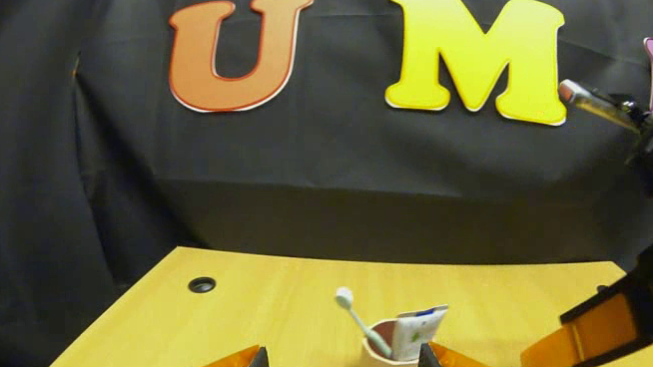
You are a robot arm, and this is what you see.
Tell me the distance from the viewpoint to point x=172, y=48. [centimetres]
56.0
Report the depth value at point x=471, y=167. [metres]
0.525
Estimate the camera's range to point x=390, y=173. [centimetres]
54.8
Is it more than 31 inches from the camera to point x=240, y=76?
No.
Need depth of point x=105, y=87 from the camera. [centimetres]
53.6
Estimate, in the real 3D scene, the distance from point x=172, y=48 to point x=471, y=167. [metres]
0.659
